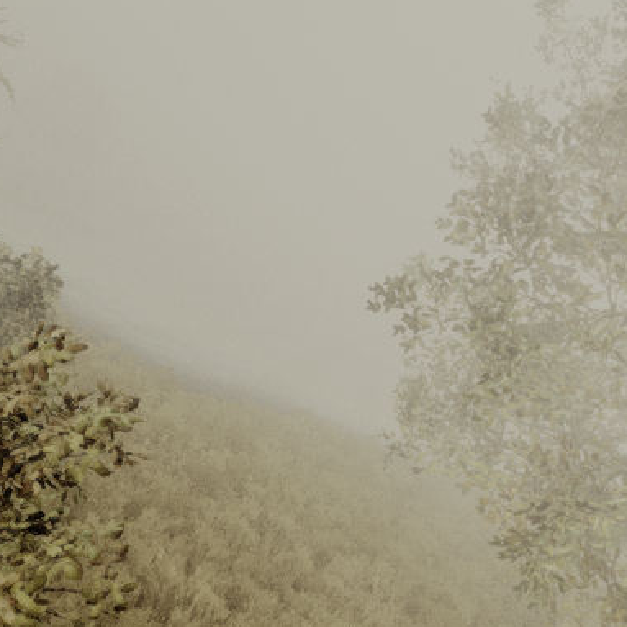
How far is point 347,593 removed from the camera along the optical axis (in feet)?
24.4

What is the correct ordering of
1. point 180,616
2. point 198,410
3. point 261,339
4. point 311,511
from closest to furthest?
point 180,616 → point 311,511 → point 198,410 → point 261,339

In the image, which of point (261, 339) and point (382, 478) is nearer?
point (382, 478)

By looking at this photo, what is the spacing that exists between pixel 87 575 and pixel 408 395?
8357 mm

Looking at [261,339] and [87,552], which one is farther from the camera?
[261,339]

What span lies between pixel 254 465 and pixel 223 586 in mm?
4257

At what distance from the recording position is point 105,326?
1832 cm

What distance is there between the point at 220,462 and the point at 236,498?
0.68 meters

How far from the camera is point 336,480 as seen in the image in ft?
38.1

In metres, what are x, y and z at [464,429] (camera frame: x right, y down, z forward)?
(3.45, 2.65, 12.06)

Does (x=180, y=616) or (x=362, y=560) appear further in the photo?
(x=362, y=560)

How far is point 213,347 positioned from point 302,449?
42.1ft

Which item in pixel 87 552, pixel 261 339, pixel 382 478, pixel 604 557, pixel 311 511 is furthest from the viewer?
pixel 261 339

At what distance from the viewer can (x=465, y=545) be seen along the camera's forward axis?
40.5 feet

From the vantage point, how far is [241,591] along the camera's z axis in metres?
6.47

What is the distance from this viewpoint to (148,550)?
6.35 meters

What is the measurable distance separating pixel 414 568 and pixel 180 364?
36.2ft

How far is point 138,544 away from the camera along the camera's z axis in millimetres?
6082

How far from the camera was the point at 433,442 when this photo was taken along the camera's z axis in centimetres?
1053
